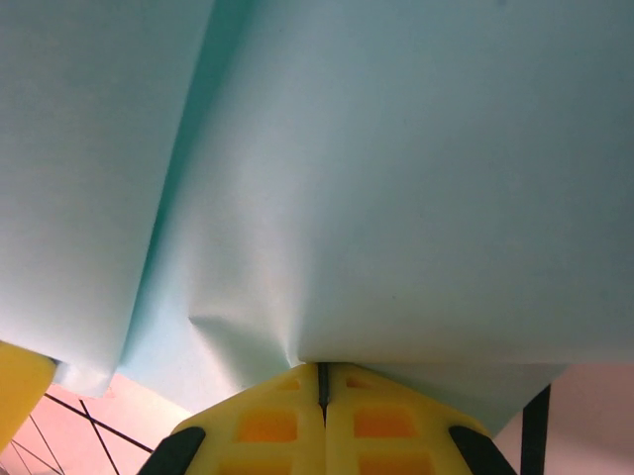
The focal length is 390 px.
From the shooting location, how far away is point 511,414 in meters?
0.073

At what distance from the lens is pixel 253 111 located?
0.236 ft

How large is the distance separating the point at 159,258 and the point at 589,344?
9.6 centimetres

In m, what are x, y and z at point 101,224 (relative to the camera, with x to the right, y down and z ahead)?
(-0.052, -0.004, 0.093)

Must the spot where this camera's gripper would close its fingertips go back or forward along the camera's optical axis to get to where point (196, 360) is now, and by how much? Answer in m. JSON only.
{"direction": "forward", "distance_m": 0.025}

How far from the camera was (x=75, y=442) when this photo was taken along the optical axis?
9.31 inches

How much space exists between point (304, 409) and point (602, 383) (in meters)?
0.049

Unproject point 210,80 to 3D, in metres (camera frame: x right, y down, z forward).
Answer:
(-0.020, -0.030, 0.072)

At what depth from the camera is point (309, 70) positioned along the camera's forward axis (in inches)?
2.52

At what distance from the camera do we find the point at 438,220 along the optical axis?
2.53 inches

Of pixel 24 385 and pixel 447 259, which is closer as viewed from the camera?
pixel 447 259

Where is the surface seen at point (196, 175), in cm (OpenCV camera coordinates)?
(-2.6, -1.5, 8.6)

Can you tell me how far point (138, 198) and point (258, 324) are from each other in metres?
0.042

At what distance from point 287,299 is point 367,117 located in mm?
45

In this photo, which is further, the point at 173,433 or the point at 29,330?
the point at 29,330

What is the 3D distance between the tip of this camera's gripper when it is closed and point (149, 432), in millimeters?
117

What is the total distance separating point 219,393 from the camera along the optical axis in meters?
0.120

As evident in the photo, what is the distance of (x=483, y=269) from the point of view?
0.207 feet

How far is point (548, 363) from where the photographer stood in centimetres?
6.5

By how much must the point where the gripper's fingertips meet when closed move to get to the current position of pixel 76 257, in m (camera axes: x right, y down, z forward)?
(-0.062, -0.030, 0.003)

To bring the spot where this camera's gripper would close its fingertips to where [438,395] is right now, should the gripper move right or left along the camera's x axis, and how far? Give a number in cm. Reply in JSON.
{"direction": "right", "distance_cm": 2.3}

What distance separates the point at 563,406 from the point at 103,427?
0.695 feet

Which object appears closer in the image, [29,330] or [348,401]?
[348,401]

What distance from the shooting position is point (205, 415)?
68 millimetres
